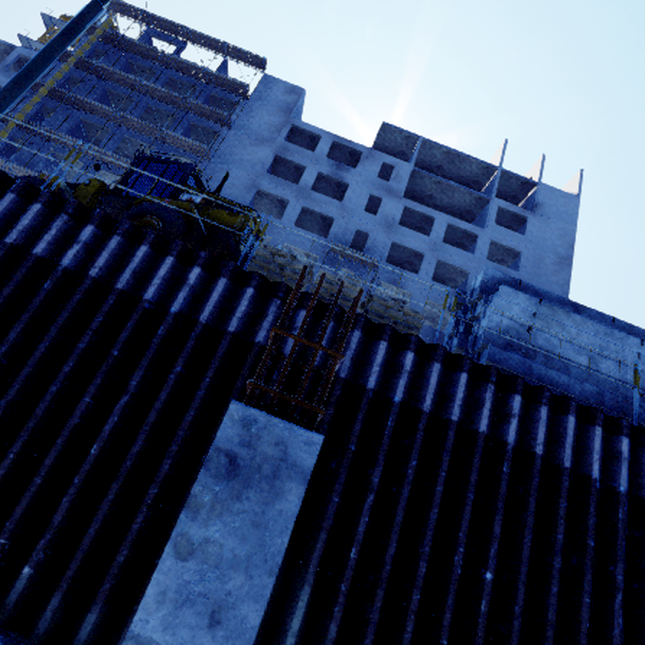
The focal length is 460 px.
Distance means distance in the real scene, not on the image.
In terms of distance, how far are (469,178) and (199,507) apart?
48.3m

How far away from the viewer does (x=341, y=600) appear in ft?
21.2

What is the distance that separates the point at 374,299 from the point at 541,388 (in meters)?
3.54

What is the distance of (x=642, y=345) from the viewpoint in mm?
9842

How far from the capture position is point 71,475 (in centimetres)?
655

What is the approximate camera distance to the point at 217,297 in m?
7.86

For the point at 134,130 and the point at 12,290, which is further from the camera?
the point at 134,130

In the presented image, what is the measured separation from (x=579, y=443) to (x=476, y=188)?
4296 centimetres

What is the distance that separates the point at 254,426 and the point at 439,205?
4516 cm

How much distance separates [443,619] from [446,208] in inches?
1668

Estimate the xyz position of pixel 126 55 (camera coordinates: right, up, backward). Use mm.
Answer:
(-17869, 24366, -41075)

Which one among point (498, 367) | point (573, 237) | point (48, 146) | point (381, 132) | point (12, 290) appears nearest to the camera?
point (12, 290)

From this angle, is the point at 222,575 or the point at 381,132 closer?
the point at 222,575

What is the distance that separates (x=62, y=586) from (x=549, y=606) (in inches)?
265

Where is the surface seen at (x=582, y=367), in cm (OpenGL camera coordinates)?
(496, -84, -892)

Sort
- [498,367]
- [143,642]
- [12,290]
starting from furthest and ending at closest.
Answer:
1. [498,367]
2. [12,290]
3. [143,642]

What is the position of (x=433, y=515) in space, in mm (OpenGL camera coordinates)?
(1681, -2914, -7107)

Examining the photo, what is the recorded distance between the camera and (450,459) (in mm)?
7524

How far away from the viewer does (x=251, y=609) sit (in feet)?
8.02

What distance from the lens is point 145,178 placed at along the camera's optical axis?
36428 mm

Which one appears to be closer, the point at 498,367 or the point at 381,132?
the point at 498,367

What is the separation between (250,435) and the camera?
2.78 m

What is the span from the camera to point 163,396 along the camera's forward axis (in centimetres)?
709
